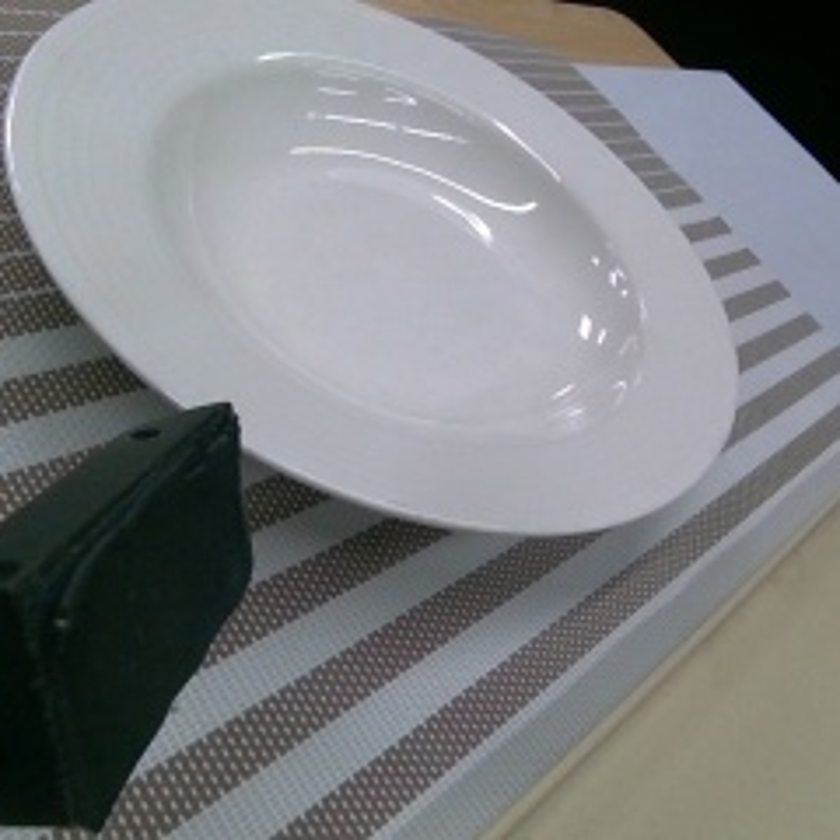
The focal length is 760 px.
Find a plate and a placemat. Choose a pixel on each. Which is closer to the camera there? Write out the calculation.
Plate: pixel (348, 236), depth ≈ 24.1 cm
Placemat: pixel (428, 652), depth ≈ 17.7 cm
Compare the depths: 17.7 < 24.1
Closer: placemat
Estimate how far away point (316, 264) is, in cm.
22.6
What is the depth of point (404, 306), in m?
0.234
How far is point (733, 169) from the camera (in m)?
0.451
